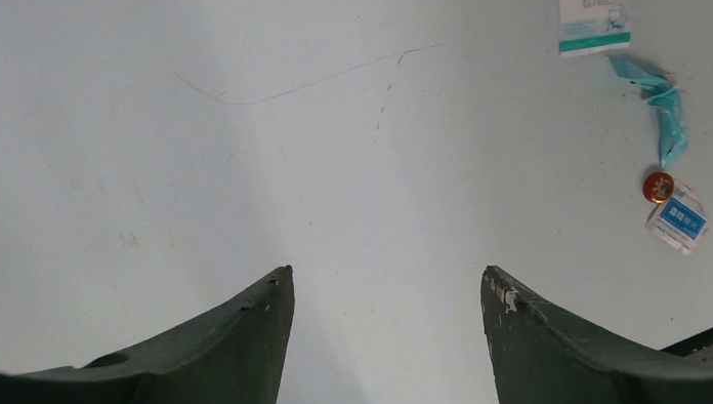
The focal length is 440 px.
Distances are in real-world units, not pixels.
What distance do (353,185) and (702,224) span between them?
1.011 feet

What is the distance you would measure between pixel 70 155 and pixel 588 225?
369 millimetres

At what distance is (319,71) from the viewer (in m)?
0.288

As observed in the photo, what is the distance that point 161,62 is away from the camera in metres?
0.271

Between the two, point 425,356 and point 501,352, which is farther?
point 425,356

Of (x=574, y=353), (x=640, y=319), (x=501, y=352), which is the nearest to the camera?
(x=574, y=353)

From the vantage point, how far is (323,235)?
308 millimetres

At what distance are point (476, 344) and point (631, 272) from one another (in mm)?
154

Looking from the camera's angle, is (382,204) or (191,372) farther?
(382,204)

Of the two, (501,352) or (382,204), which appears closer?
(501,352)

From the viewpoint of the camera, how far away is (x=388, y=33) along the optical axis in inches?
11.49

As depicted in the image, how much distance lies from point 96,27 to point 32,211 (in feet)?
0.374

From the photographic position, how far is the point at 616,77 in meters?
0.328

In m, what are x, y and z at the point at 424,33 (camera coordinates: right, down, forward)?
(0.046, -0.112, 0.296)

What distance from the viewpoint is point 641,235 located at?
1.180 ft

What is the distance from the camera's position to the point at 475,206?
1.069 ft

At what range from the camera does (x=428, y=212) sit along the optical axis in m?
0.320

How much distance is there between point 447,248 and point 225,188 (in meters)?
0.163

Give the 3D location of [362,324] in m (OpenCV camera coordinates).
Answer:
(0.005, 0.092, 0.327)

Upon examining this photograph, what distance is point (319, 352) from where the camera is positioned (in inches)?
12.75

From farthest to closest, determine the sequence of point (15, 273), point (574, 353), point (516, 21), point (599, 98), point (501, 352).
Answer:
1. point (599, 98)
2. point (516, 21)
3. point (15, 273)
4. point (501, 352)
5. point (574, 353)

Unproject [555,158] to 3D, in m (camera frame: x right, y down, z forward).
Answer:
(0.154, -0.034, 0.331)

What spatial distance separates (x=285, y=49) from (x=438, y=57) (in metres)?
0.102
